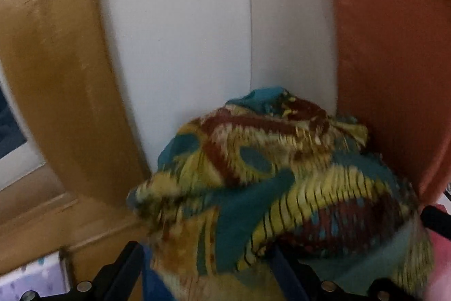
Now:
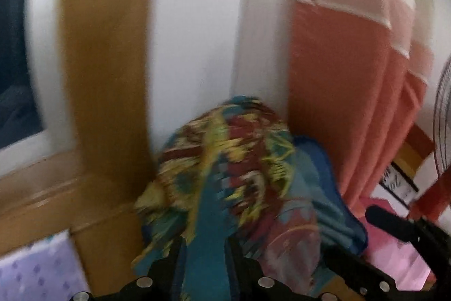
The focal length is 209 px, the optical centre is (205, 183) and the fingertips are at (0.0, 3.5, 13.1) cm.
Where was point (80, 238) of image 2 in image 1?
[74, 259]
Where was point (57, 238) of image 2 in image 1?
[49, 259]
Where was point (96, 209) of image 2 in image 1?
[88, 228]
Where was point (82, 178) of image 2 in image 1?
[67, 195]
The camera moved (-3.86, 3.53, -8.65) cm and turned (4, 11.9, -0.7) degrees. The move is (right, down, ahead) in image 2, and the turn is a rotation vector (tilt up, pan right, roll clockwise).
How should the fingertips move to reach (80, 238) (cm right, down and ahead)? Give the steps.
Same point in image 1: (74, 259)
Lens distortion: too large to triangulate
Depth by eye ≈ 27.6 cm
Right of the camera ≈ -19.7 cm
Down from the camera ≈ 8.6 cm
From the fingertips = (right, down, depth) − fingertips = (-19.7, 8.6, 27.6) − (0.0, 3.5, 13.1) = (-19.7, 5.1, 14.5) cm
Would closing now pinch that exact spot? no
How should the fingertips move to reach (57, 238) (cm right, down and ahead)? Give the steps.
Same point in image 1: (49, 259)
Lens distortion: too large to triangulate
Depth by eye ≈ 25.3 cm
Right of the camera ≈ -22.7 cm
Down from the camera ≈ 8.4 cm
From the fingertips = (right, down, depth) − fingertips = (-22.7, 8.4, 25.3) − (0.0, 3.5, 13.1) = (-22.7, 4.9, 12.2) cm
Would closing now pinch that exact spot? no
